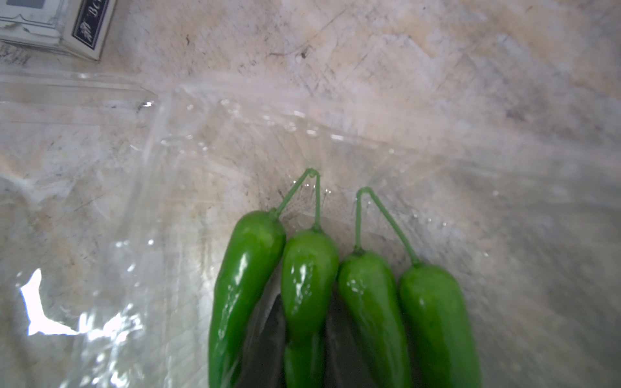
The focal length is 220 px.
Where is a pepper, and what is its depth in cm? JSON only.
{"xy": [255, 247], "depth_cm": 8.2}
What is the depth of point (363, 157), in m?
0.101
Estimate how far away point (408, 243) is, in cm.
9.5
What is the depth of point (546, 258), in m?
0.086
